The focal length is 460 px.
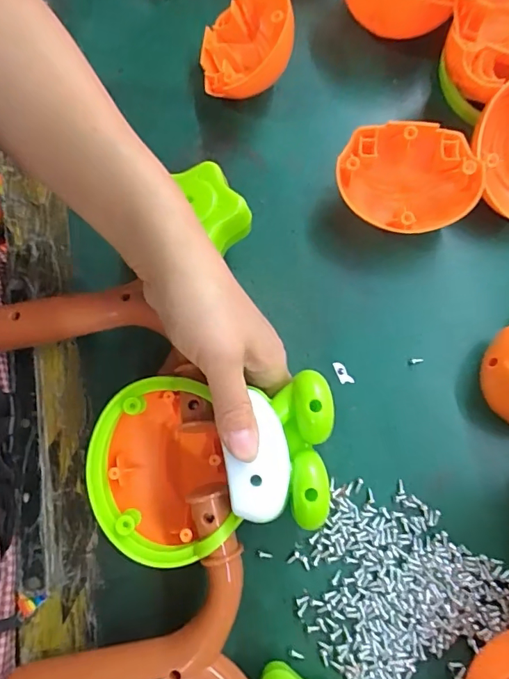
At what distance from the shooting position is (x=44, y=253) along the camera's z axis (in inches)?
12.96

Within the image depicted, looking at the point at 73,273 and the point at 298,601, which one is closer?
the point at 298,601

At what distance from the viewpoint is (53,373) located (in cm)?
31.0

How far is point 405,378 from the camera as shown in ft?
1.017

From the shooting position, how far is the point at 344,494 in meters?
0.290

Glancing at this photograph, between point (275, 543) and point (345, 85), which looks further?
point (345, 85)

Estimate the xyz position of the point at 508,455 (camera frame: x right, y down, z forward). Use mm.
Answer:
(164, 75, 298)

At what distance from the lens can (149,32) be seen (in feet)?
1.245

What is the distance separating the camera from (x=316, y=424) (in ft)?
0.810

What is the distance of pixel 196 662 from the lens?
0.238 m

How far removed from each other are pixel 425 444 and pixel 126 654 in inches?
8.38

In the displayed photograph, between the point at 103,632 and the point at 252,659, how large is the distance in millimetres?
89

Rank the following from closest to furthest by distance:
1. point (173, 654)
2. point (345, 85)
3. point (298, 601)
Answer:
1. point (173, 654)
2. point (298, 601)
3. point (345, 85)

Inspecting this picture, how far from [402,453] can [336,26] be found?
0.342 metres

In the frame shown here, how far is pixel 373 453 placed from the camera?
0.298 meters

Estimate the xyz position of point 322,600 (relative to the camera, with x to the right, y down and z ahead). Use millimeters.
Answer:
(40, 156, 275)

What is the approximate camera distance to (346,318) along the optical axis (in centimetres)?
31.6

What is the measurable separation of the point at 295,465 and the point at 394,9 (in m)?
0.329

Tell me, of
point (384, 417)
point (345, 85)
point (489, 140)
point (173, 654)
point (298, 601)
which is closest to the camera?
point (173, 654)

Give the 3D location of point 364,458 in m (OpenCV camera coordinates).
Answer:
(0.070, 0.077, 0.297)

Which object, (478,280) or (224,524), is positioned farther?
(478,280)

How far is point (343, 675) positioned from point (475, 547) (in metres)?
0.108

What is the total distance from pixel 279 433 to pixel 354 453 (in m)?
0.079
